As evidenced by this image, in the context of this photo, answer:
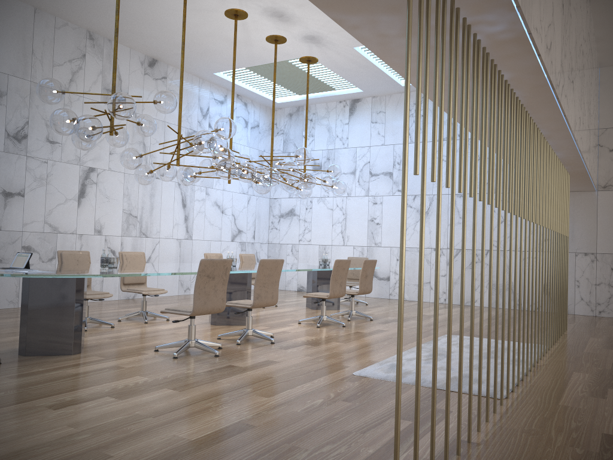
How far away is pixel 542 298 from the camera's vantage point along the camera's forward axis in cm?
587

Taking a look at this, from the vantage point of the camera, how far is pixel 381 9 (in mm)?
3024

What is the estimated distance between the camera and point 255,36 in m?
9.78

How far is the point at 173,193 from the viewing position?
1163cm

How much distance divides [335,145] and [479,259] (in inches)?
183

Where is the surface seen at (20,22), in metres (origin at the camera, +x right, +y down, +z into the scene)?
(-4.67, -3.39, 8.67)

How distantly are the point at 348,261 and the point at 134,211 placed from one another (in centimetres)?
498

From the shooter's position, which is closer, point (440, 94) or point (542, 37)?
point (440, 94)

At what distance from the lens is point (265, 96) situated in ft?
44.9

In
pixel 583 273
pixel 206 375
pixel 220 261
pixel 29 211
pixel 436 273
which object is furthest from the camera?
pixel 583 273

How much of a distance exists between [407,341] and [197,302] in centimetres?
284

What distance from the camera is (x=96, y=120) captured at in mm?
5345

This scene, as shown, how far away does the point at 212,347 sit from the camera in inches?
233

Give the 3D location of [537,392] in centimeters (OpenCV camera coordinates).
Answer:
(193, 135, 442)

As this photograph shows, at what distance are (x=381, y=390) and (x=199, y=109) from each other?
9.49 meters

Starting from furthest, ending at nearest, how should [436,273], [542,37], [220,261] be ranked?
[220,261] → [542,37] → [436,273]

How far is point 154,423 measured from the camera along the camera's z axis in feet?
10.9

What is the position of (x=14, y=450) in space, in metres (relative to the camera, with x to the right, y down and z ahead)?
(-1.56, 1.17, 2.83)

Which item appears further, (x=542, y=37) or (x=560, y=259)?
(x=560, y=259)

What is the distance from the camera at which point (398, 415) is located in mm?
2165

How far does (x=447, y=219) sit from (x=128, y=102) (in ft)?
28.0

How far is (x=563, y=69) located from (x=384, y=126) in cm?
830

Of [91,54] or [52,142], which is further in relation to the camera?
[91,54]
